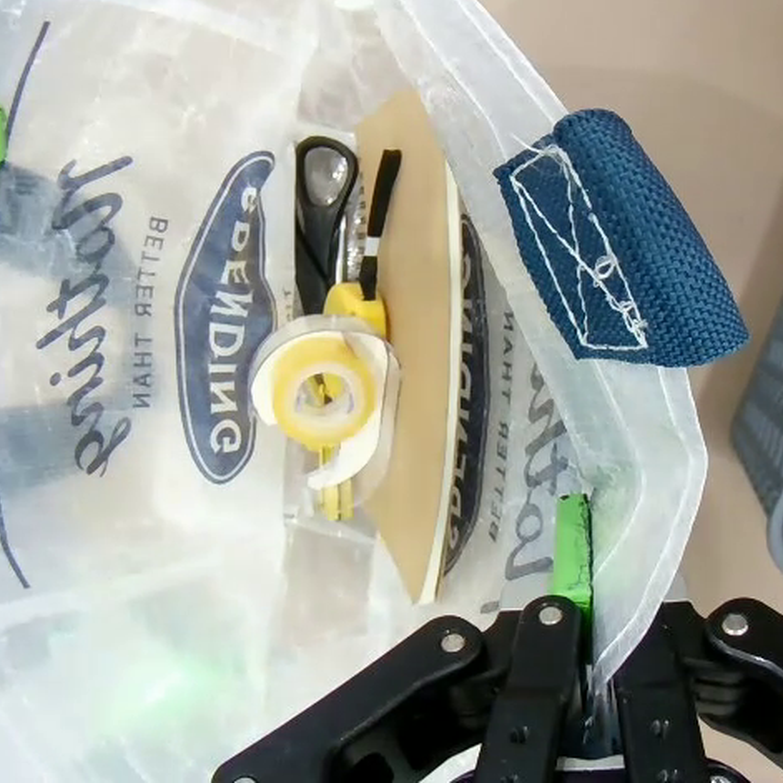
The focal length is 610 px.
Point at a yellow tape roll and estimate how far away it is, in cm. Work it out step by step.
Position in the image: (315, 424)
Edges: (283, 356), (357, 430)
Span in the image = √((357 − 283)² + (430 − 356)²) = 105 px
Actual span ≈ 3.7 cm
Distance = focal length × actual span / span in the image = 610 × 3.7 / 105 = 21.5 cm
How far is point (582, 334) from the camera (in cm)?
10.8
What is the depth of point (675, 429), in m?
0.109
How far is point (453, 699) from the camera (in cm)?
9.5
